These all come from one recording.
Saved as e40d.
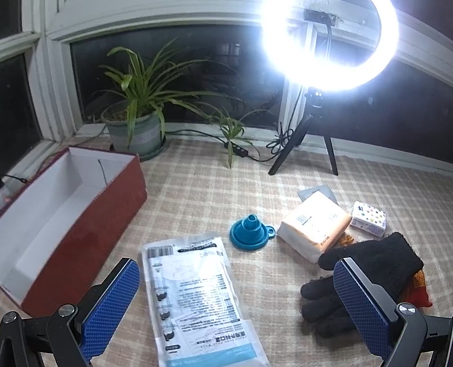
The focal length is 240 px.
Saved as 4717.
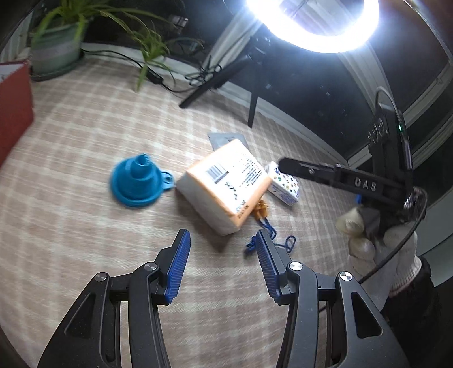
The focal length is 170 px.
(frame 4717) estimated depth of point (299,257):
25.8 centimetres
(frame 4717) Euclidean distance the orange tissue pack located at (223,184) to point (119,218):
11.7 centimetres
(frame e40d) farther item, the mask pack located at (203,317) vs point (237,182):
point (237,182)
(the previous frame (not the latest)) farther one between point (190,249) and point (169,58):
point (169,58)
